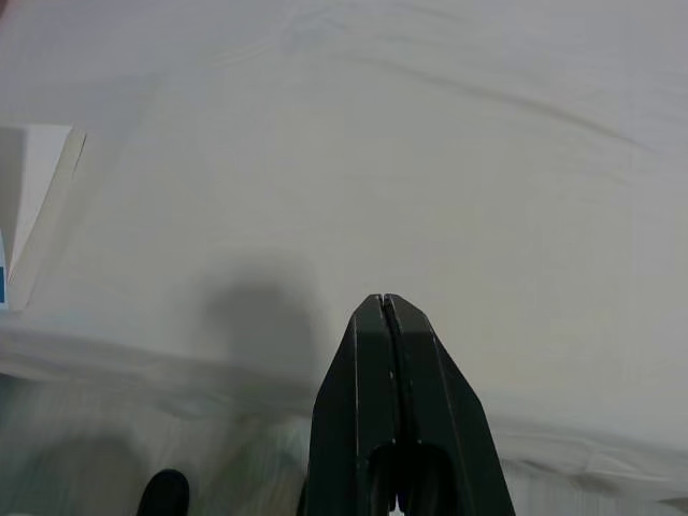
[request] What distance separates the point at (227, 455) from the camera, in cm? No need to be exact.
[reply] 42 cm
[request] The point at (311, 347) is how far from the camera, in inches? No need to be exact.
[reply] 11 in
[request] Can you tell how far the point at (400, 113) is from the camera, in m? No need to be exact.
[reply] 0.32 m
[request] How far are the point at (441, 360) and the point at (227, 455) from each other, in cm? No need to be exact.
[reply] 40 cm
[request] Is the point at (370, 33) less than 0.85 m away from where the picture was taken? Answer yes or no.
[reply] yes
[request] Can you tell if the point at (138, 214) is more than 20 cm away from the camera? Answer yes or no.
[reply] yes
